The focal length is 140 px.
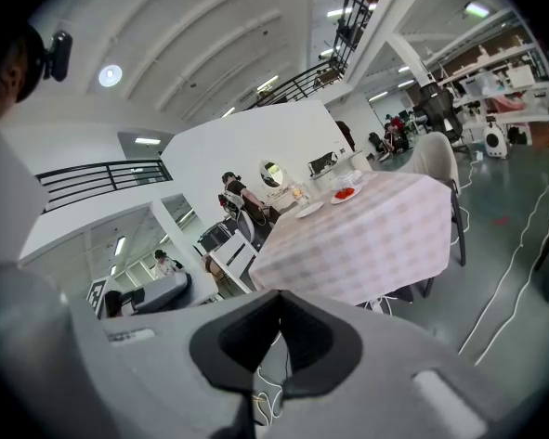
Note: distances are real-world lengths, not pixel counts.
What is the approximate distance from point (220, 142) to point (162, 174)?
6.254 ft

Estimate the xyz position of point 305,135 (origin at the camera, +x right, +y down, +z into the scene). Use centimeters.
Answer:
(58.5, -162.9, 243.7)

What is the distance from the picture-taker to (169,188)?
2943 mm

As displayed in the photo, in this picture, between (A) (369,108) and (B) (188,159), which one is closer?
(B) (188,159)

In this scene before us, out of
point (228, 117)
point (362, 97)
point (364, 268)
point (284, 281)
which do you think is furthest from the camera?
point (362, 97)

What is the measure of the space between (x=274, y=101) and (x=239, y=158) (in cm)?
268.3

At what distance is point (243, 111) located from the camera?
8.294 ft

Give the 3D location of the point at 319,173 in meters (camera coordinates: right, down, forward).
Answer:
(0.785, -0.824, 2.328)

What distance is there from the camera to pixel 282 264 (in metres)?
0.460

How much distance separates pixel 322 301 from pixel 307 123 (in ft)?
10.042

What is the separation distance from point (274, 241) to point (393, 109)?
6.272 m

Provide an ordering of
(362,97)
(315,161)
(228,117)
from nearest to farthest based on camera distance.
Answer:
1. (315,161)
2. (228,117)
3. (362,97)

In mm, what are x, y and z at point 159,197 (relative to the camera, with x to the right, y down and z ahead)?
(-2588, -492, 2636)

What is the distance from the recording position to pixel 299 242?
0.471 m

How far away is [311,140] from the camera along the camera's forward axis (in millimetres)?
2434

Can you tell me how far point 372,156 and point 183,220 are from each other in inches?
257.75

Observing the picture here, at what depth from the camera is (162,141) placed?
4034 mm

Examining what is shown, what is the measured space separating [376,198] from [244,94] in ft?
21.327

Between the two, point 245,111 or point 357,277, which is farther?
point 245,111

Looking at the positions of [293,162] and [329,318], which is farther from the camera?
[293,162]

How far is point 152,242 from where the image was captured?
4.099m

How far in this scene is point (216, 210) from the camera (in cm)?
313.2

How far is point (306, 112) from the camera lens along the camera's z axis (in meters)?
2.334
